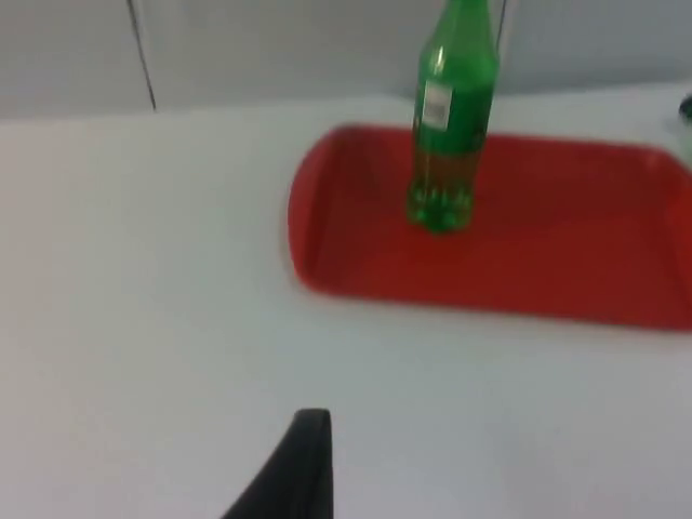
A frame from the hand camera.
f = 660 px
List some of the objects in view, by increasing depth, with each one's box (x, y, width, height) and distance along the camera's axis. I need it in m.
- green bottle: [408, 0, 92, 232]; 0.488 m
- red tray: [288, 127, 404, 203]; 0.608 m

